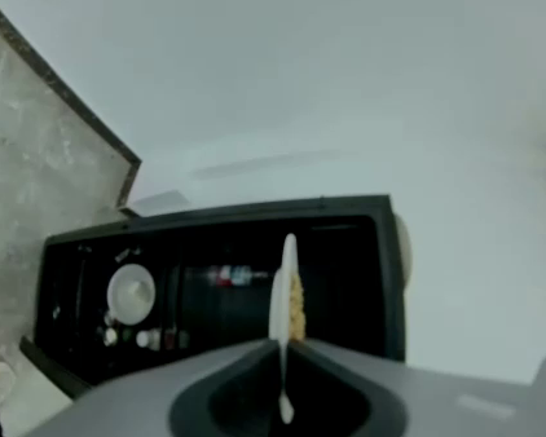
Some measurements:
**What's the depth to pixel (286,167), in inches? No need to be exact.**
31

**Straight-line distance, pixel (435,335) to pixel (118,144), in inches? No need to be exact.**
61

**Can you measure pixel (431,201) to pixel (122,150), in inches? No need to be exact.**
56

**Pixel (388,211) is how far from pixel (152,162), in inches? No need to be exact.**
43

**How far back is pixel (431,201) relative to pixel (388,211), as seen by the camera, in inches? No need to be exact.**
13

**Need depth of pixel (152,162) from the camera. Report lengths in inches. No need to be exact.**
37

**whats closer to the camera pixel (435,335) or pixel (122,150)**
pixel (435,335)

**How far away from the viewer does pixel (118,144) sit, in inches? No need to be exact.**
33

